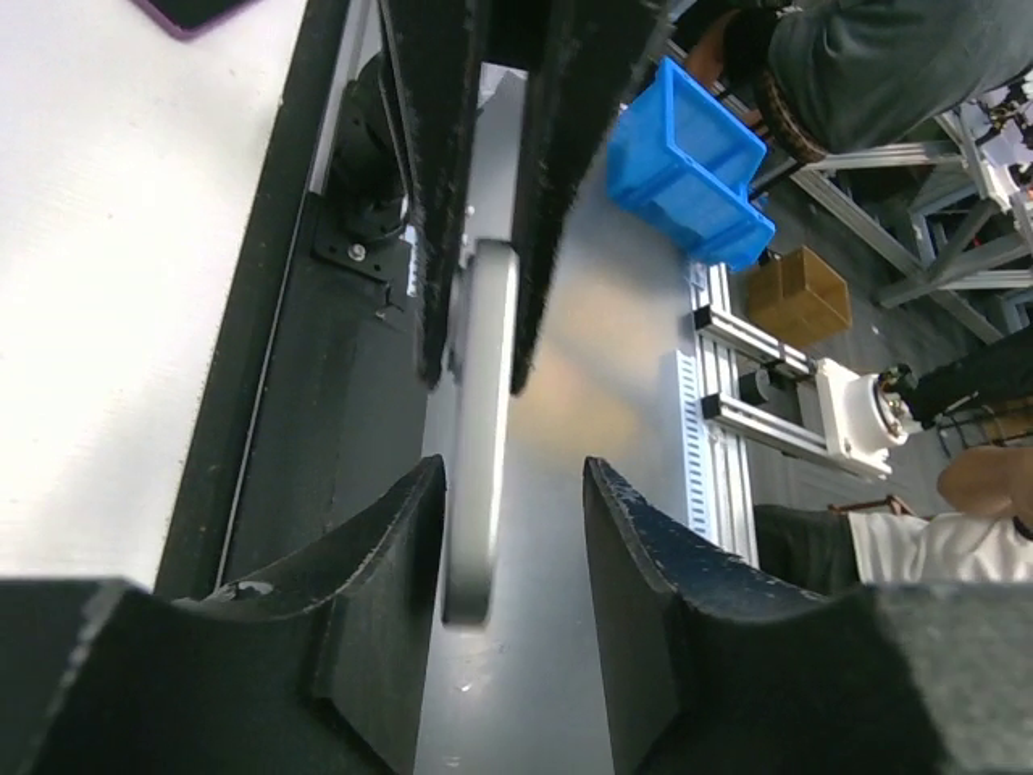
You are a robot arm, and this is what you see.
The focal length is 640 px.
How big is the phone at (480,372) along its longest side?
0.069 meters.
